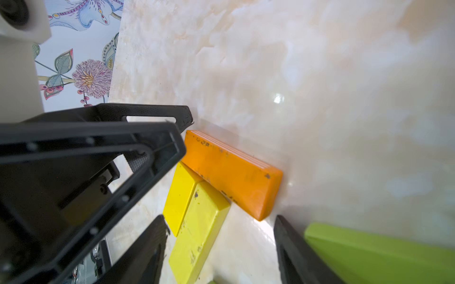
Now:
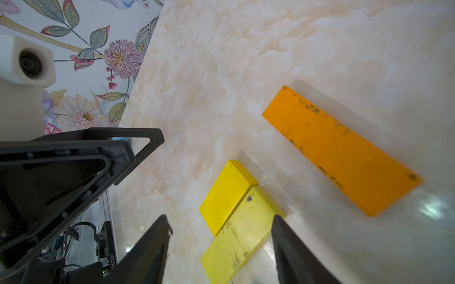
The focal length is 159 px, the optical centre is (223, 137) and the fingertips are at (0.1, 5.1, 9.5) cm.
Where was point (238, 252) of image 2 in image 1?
[193, 248]
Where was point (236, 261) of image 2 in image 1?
[192, 257]
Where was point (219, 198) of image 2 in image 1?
[175, 199]
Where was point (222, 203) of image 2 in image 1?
[178, 203]
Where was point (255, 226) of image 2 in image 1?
[203, 220]
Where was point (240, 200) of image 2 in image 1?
[190, 198]
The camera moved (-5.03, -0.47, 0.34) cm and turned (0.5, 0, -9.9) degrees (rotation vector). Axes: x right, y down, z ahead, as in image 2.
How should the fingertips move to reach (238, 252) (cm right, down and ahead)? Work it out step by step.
Same point in image 1: (193, 248)
Lens distortion: small
With the camera's turn undone = (193, 248) rotated by (-0.5, 0, 9.9) degrees = (174, 243)
Parallax in x = 174 - 238 = -64 px
Pixels from centre = 174 - 223 = -49 px
Depth = (focal length · move right - pixels from centre · move ahead) / parallax = (159 · (-5.03) - (-49) · 0.34) / (-64) = (-799.77 - (-16.66)) / (-64) = -783.11 / (-64) = 12.2 cm
Right of the camera ≈ 1.2 cm
Down from the camera ≈ 8.2 cm
Offset = (right, down, depth) - fingertips = (1.2, 8.2, 12.2) - (0.1, 5.1, 9.5) = (1.1, 3.1, 2.7) cm
Between the fingers? no
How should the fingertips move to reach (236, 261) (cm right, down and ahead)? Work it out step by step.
Same point in image 1: (192, 257)
Lens distortion: small
With the camera's turn undone = (192, 257) rotated by (-0.5, 0, 9.9) degrees = (171, 252)
Parallax in x = 171 - 236 = -65 px
Pixels from centre = 171 - 223 = -52 px
Depth = (focal length · move right - pixels from centre · move ahead) / parallax = (159 · (-5.03) - (-52) · 0.34) / (-65) = (-799.77 - (-17.68)) / (-65) = -782.09 / (-65) = 12.0 cm
Right of the camera ≈ 1.0 cm
Down from the camera ≈ 8.7 cm
Offset = (right, down, depth) - fingertips = (1.0, 8.7, 12.0) - (0.1, 5.1, 9.5) = (0.9, 3.6, 2.5) cm
Between the fingers? no
